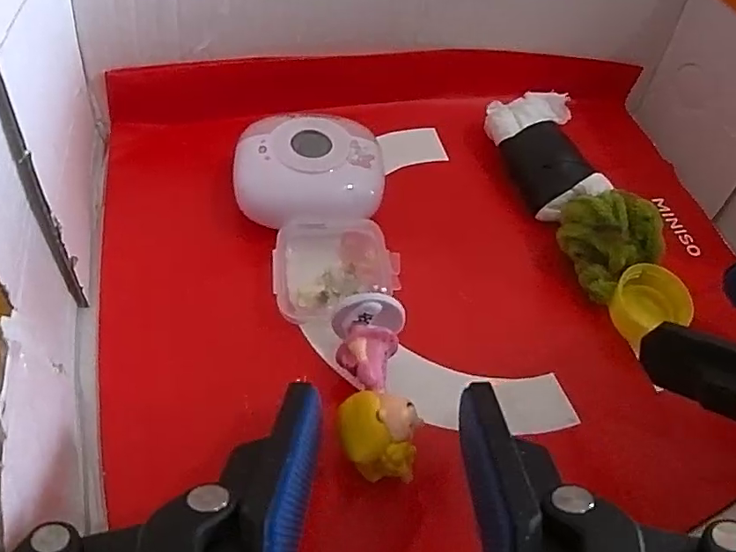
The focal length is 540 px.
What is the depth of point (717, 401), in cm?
11.1
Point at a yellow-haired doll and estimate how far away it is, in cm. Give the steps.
Location: (376, 427)
Opposite edges: (339, 431), (411, 442)
Span in pixels = √((411 − 339)² + (442 − 431)²) = 73 px
True span ≈ 1.7 cm
Distance = focal length × true span ÷ span in pixels = 540 × 1.7 ÷ 73 = 12.6 cm
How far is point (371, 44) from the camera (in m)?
0.209
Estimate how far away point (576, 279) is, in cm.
19.0
